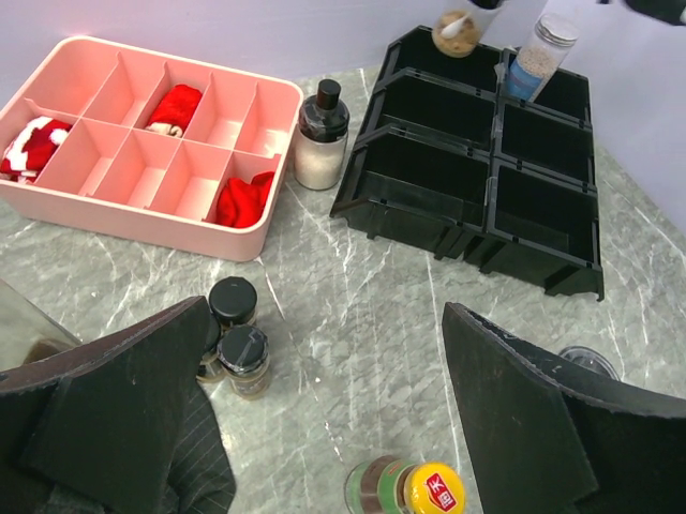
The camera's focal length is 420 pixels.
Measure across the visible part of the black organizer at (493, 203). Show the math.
Actual span ≈ 31.7 cm
Edge pixels: (364, 120), (597, 193)
Apparent span = √((597 − 364)² + (193 − 120)²) = 244 px
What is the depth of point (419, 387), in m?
0.45
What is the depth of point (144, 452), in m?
0.10
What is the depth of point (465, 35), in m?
0.56
